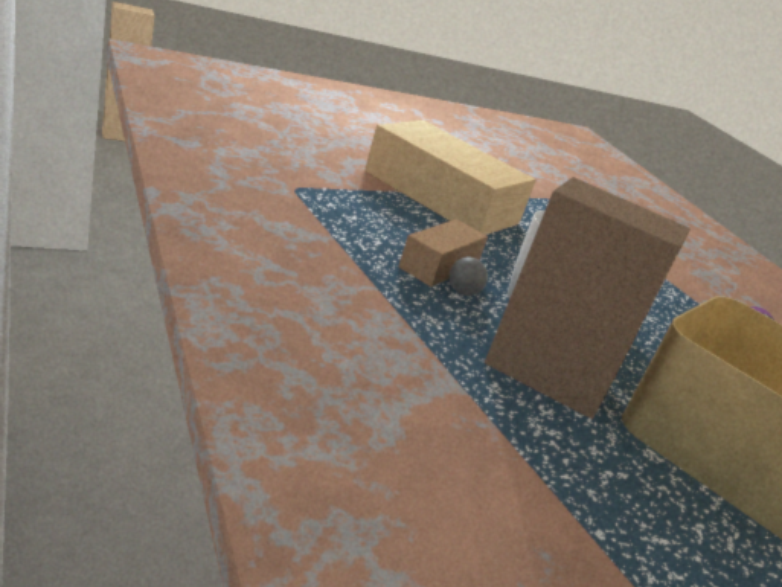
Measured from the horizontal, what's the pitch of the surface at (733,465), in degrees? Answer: 90
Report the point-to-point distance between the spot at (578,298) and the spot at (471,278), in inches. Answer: 6
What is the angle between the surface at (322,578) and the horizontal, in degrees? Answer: 0
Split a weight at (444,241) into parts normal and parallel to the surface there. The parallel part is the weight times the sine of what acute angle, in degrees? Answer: 0
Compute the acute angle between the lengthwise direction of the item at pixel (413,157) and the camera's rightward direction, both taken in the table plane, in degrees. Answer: 40
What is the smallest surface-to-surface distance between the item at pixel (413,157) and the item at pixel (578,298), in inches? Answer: 9
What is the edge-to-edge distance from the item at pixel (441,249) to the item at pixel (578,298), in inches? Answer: 4
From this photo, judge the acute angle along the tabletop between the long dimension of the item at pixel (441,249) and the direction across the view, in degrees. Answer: 53
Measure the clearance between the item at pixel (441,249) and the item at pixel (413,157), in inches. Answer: 3
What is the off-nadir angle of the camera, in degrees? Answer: 62
